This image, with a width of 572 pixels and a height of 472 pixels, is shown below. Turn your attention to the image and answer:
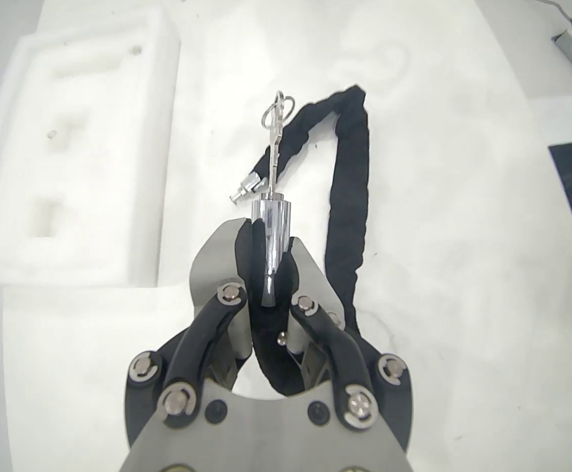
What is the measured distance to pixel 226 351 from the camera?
0.259ft

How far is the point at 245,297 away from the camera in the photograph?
84 mm

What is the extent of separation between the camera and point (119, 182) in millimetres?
207

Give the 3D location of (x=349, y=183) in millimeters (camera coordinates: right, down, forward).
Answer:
(57, -47, 221)

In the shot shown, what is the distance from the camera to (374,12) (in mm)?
279

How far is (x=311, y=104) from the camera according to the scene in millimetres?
242

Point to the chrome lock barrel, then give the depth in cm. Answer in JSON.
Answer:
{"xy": [274, 223], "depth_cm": 11.5}

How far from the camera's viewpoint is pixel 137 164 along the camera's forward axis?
0.211 meters

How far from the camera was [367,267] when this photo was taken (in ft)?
0.723

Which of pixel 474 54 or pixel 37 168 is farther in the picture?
pixel 474 54

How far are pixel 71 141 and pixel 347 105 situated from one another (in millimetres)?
283

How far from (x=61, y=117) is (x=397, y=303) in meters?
0.388

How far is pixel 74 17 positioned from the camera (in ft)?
0.979

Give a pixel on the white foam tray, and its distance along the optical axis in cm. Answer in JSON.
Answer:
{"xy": [168, 72], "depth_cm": 25.6}

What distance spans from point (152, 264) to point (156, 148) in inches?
4.66

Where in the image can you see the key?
(276, 142)

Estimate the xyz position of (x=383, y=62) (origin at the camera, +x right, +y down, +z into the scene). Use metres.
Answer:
(0.106, -0.188, 0.264)

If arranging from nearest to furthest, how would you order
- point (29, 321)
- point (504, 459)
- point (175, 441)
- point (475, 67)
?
point (175, 441) → point (504, 459) → point (29, 321) → point (475, 67)

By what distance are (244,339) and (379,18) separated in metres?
0.368

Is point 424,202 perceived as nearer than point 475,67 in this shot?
Yes
